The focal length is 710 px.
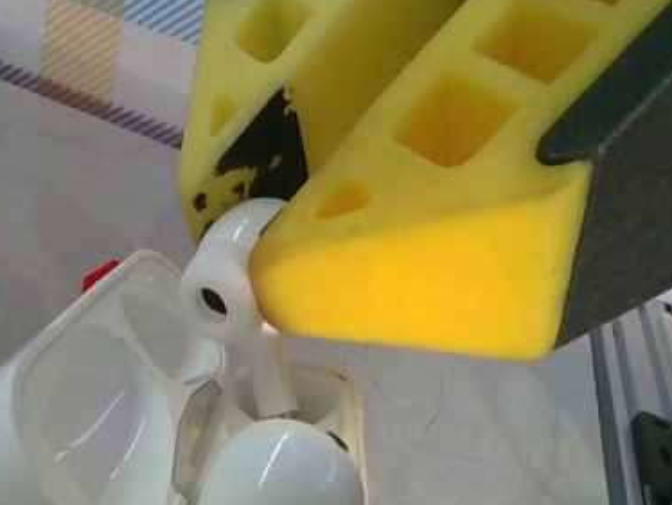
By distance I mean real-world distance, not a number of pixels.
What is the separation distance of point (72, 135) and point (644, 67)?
2.059 ft

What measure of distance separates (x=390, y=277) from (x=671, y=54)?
1.38 inches

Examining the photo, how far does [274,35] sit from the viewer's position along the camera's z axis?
4.15 inches

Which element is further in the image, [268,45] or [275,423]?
[268,45]

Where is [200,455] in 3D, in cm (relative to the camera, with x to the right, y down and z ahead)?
(-1.5, 2.2, 7.4)

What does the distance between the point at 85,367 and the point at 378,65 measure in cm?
6.1

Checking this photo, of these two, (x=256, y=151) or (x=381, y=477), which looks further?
(x=381, y=477)

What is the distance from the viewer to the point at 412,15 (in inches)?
4.08

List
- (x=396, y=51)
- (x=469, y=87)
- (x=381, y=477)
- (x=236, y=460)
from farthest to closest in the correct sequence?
(x=381, y=477), (x=396, y=51), (x=469, y=87), (x=236, y=460)

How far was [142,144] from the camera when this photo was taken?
65.9cm

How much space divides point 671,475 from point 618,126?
1.545ft

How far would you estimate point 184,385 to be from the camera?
0.271 ft

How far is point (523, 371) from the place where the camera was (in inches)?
21.17

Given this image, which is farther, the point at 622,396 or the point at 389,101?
the point at 622,396

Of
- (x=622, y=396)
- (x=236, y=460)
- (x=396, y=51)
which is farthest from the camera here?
(x=622, y=396)

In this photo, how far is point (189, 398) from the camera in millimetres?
81

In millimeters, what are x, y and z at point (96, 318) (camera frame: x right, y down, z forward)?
(-25, 7, 72)

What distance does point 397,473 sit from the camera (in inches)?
15.90

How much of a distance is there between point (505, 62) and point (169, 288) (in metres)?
0.05

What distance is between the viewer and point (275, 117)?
0.10 meters

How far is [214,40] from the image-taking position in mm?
102

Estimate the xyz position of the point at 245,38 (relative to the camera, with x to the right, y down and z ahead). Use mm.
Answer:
(-13, -30, 102)
